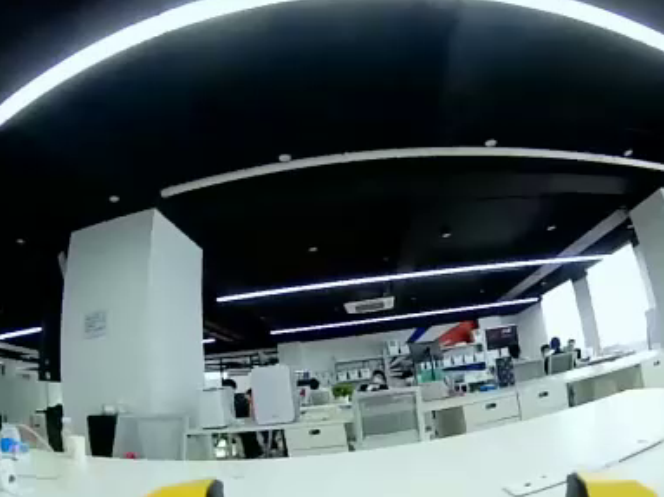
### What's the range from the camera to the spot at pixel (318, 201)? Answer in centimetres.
347.1 cm

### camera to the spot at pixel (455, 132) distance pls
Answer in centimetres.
277.1 cm

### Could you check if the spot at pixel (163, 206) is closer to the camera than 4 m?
yes

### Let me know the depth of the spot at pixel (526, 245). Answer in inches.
182.2 in

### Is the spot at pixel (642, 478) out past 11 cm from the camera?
yes

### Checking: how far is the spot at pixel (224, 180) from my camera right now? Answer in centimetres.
284.3 cm

